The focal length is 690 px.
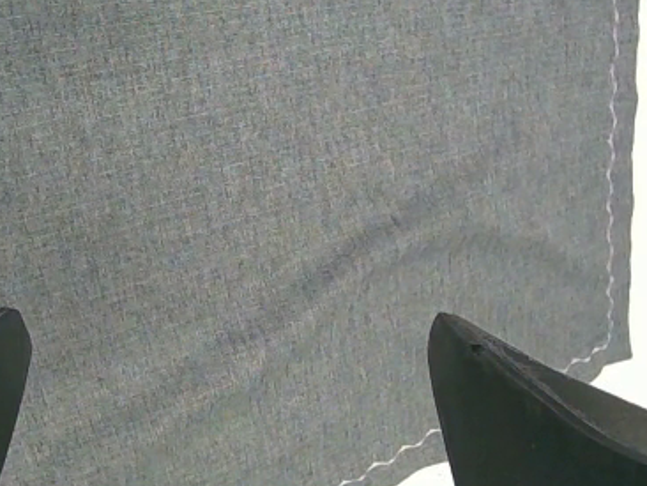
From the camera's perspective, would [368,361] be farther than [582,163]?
No

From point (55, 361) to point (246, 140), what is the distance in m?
0.13

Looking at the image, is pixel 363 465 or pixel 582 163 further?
pixel 582 163

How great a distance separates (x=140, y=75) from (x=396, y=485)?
0.938 ft

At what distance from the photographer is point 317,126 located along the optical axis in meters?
0.34

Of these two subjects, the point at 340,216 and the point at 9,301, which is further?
the point at 340,216

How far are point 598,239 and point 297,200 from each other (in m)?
0.25

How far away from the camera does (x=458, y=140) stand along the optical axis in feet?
1.29

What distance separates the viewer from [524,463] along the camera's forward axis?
0.336 ft

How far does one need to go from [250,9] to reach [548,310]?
0.29 metres

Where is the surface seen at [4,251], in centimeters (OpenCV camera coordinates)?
(-12.6, 0.3, 26.0)

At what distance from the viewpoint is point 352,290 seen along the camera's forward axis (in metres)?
0.37

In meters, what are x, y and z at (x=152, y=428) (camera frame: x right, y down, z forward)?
(-0.080, 0.087, 0.316)

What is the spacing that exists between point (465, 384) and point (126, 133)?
19.9 centimetres

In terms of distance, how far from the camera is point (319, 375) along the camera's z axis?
1.210 ft

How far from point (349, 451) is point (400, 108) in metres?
0.19

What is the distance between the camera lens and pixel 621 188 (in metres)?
0.49

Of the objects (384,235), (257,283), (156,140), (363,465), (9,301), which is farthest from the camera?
(363,465)

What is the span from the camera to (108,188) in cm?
28.0

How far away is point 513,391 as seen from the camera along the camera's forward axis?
0.11m

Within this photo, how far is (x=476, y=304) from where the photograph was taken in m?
0.43

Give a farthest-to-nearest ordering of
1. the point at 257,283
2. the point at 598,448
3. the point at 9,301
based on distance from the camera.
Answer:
1. the point at 257,283
2. the point at 9,301
3. the point at 598,448

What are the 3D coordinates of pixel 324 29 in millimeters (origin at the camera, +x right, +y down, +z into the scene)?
(0, -101, 328)
